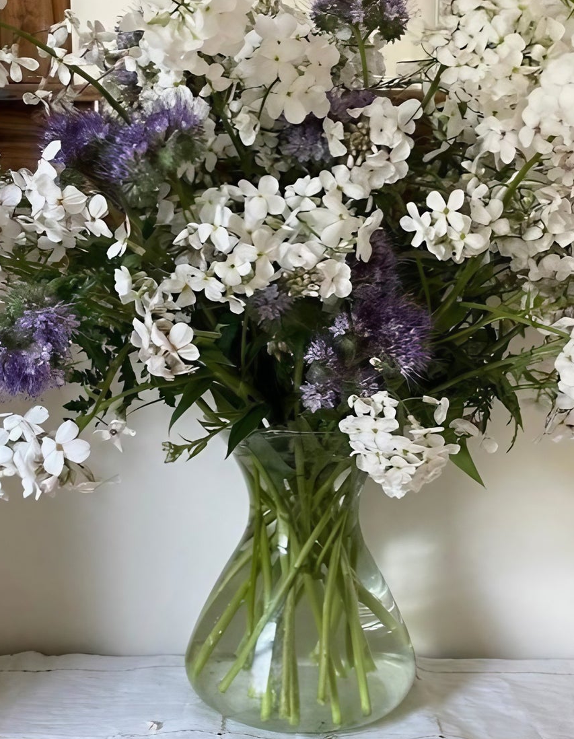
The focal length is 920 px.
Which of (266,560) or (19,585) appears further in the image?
(19,585)

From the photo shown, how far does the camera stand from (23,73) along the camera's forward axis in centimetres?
90

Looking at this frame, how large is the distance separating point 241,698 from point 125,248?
0.44 metres

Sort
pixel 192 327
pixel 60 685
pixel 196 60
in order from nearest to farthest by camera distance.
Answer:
1. pixel 196 60
2. pixel 192 327
3. pixel 60 685

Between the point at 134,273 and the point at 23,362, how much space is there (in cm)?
9

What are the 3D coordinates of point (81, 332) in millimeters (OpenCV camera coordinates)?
(-151, -27, 675)

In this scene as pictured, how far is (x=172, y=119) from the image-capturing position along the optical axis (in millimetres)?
607

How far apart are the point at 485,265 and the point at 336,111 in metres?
0.17

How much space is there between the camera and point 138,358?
0.63 metres

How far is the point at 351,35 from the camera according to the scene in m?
0.69

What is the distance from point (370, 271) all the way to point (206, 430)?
37 centimetres

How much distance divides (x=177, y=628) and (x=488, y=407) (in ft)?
1.56

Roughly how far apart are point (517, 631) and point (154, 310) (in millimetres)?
670

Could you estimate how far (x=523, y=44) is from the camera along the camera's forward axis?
633 millimetres

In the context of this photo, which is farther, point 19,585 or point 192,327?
point 19,585

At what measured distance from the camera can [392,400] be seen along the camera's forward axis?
2.03 feet

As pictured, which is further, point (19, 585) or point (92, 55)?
point (19, 585)

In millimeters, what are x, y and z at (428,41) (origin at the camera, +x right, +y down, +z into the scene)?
(112, -260, 727)

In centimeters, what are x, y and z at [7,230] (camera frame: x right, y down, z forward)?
(-20, -10, 66)

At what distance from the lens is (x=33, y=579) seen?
104cm

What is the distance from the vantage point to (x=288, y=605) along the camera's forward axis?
2.63 feet

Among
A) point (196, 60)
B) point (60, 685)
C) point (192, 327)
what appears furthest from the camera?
point (60, 685)

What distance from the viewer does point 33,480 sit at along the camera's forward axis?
0.61m
